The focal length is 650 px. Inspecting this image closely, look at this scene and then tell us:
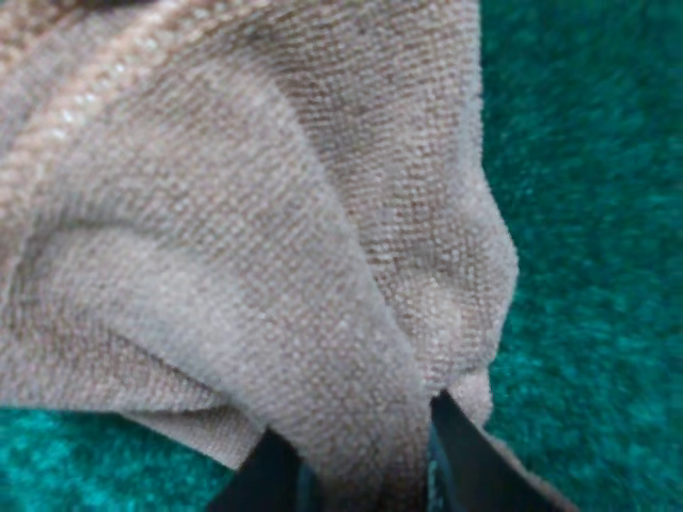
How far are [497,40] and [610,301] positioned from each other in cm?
7.4

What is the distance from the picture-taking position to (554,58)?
163mm

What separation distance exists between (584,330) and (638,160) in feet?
0.15

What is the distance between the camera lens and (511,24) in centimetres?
16.2

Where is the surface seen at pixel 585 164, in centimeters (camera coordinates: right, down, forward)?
(6.2, -2.3, 16.7)

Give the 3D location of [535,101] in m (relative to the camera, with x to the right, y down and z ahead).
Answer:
(0.048, -0.039, 0.164)

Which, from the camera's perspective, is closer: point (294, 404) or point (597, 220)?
point (294, 404)

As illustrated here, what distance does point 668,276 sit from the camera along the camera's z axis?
0.571ft

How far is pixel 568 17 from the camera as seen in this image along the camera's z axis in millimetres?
162

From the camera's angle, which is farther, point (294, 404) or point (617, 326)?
point (617, 326)

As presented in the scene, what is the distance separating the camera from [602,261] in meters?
0.17

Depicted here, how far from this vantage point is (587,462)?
0.603ft

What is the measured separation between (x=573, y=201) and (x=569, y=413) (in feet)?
0.19

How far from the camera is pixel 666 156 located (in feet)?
0.55

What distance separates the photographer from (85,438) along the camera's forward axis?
0.581 ft

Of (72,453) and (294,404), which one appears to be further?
(72,453)

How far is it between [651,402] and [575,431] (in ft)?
0.07

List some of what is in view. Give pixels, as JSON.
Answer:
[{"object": "cloth", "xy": [245, 235]}]
